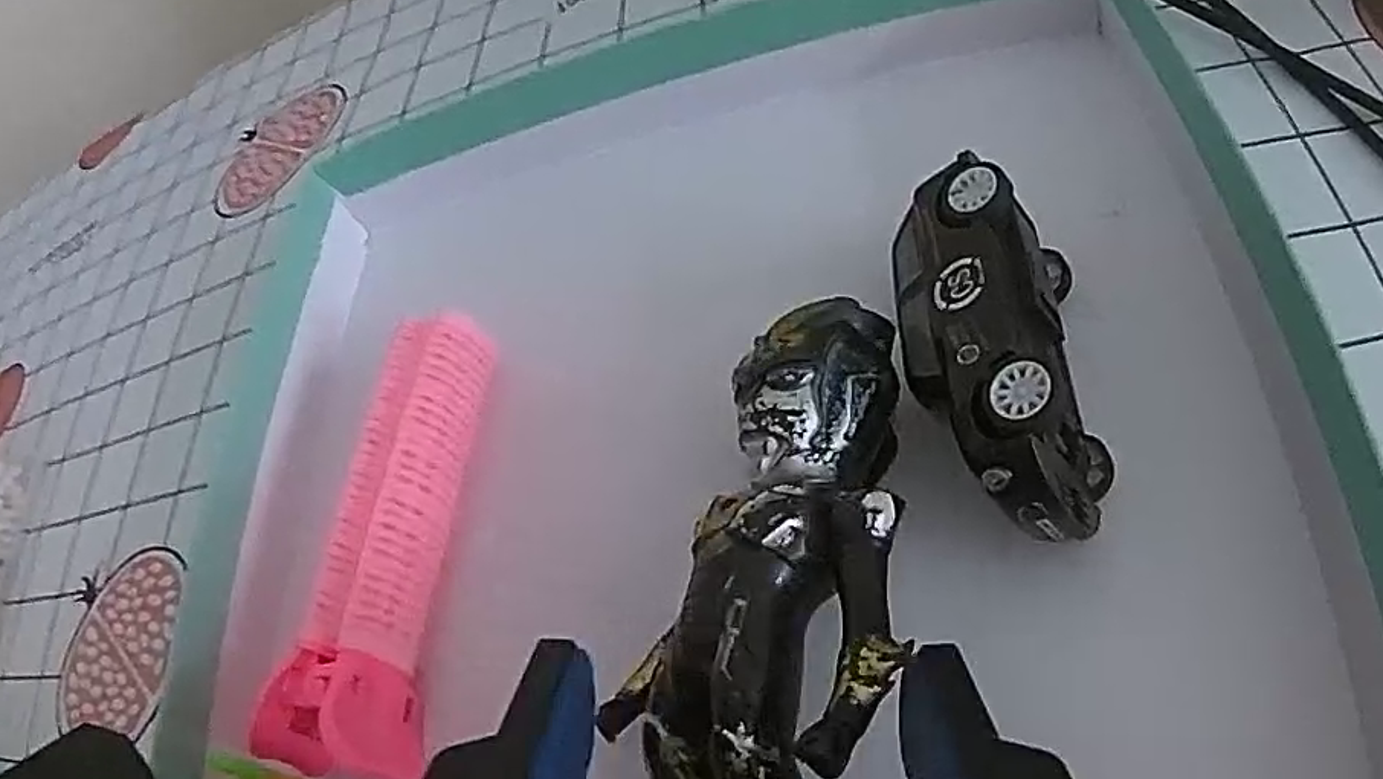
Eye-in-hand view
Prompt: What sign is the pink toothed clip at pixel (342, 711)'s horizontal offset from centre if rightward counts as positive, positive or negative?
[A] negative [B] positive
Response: A

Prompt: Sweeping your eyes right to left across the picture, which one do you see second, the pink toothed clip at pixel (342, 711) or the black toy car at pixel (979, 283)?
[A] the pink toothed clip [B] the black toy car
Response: A

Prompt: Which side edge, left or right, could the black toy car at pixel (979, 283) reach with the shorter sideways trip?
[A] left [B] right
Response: B

